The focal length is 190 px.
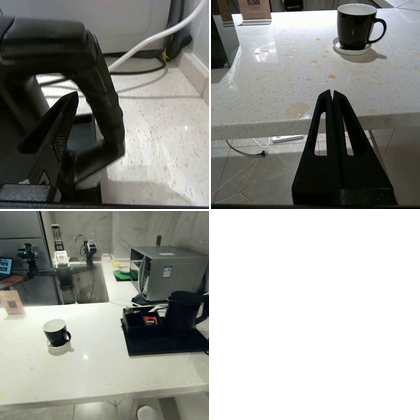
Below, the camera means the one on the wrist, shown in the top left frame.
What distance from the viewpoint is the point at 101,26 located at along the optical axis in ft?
1.218

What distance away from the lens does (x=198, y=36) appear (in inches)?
13.29

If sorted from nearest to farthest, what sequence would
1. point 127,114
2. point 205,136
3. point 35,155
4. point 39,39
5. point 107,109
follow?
point 35,155
point 39,39
point 107,109
point 205,136
point 127,114

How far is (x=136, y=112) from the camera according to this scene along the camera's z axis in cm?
31.9

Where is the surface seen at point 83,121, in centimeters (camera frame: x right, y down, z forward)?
(-3.1, 2.7, 29.8)

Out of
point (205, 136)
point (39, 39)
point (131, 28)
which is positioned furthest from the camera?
point (131, 28)

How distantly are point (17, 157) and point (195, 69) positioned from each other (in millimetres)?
348

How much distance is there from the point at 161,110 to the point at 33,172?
277 mm

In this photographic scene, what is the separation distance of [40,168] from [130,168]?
0.189m

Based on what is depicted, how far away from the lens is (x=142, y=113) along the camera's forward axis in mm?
318

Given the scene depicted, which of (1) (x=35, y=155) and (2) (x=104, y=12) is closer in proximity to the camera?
(1) (x=35, y=155)

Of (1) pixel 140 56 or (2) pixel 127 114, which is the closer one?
(2) pixel 127 114

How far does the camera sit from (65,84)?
37.7 cm

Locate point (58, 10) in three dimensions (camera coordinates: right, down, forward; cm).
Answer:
(-8.0, -16.5, 34.4)

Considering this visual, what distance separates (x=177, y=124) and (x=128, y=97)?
104mm

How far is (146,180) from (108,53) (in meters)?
0.295

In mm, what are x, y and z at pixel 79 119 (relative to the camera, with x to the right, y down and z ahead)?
(-38, 23, 298)

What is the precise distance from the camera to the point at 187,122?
293 mm

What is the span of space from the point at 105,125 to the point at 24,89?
6.3 centimetres

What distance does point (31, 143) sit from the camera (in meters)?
0.086

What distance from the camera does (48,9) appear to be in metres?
0.342

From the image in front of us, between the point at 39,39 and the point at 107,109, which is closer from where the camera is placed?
the point at 39,39

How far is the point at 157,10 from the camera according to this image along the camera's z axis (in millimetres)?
358
